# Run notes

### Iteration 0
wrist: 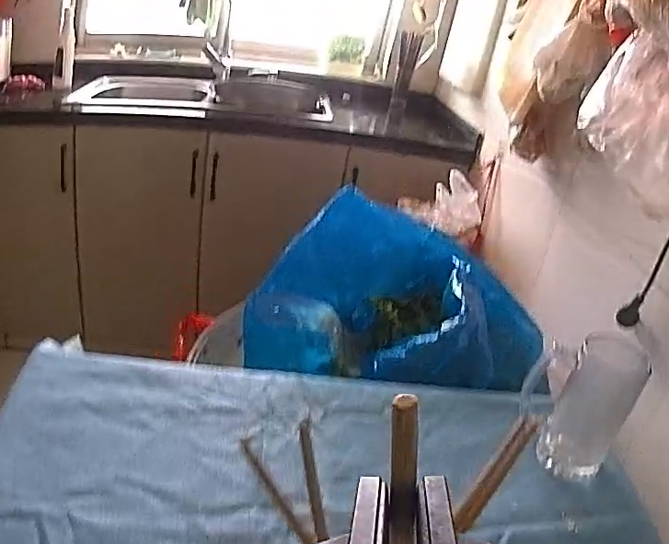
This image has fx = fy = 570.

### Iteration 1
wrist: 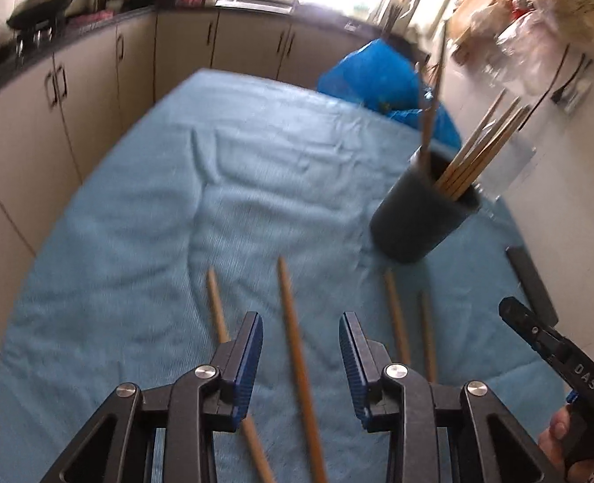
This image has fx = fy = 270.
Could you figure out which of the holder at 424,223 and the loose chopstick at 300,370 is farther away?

holder

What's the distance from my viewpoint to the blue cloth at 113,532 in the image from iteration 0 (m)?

0.42

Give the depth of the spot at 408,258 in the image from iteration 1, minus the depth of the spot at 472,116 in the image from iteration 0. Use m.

-1.28

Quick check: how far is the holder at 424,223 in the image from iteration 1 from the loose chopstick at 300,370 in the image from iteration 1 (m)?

0.16

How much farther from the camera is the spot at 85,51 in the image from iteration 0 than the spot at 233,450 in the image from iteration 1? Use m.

1.70

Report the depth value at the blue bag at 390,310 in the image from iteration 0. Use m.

0.94

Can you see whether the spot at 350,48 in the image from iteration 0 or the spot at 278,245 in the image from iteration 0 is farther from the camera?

spot at 350,48 in the image from iteration 0

